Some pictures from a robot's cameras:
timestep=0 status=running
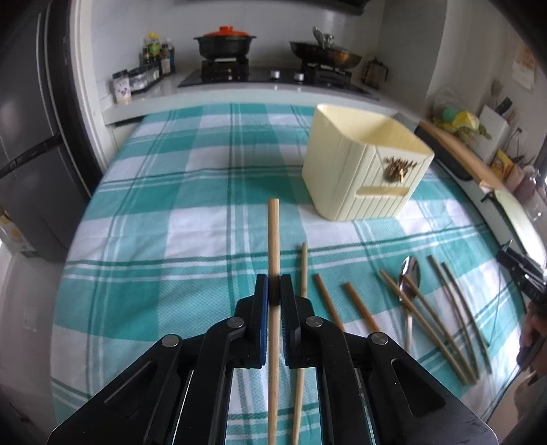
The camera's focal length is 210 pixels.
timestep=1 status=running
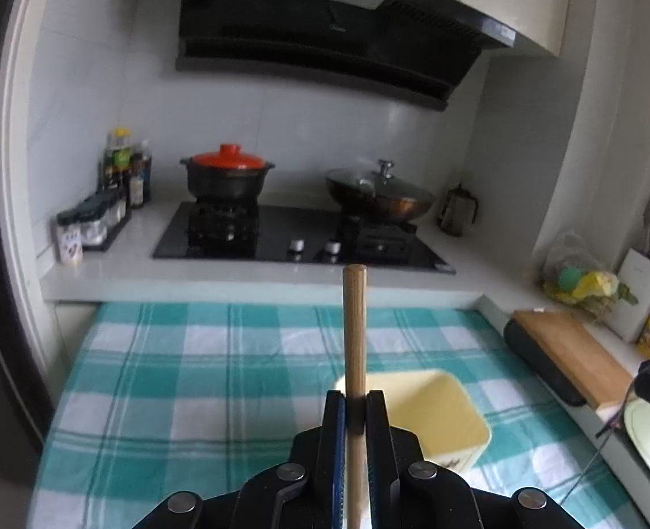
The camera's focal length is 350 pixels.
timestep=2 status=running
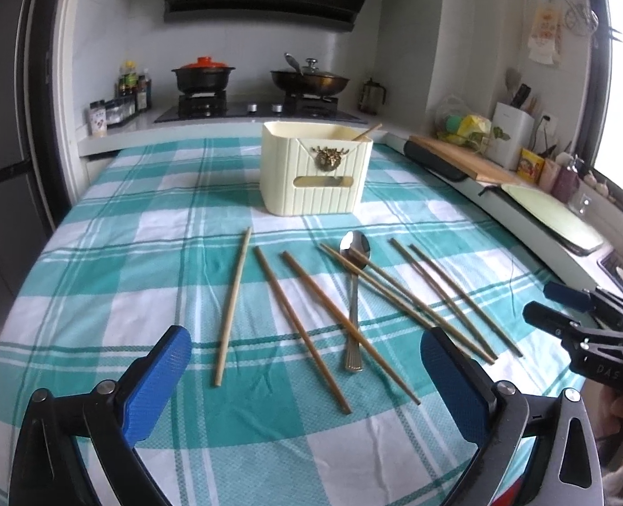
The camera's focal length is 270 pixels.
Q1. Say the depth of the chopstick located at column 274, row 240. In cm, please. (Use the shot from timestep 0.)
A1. 13.5 centimeters

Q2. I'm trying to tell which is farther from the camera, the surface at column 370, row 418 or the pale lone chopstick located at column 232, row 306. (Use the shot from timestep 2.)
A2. the pale lone chopstick located at column 232, row 306

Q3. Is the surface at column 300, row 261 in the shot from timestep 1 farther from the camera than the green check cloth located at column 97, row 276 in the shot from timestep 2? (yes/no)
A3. yes

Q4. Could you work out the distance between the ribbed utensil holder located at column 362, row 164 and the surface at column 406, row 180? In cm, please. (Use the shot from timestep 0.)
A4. 9.0 centimeters

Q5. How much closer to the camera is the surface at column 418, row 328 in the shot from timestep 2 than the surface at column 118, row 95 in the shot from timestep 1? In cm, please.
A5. 62.7 centimeters

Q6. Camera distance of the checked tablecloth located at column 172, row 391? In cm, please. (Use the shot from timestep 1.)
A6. 46.8 centimeters

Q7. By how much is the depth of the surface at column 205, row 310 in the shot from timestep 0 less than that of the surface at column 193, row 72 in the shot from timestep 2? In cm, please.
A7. 56.1 centimeters

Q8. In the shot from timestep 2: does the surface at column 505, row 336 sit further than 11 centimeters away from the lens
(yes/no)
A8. yes

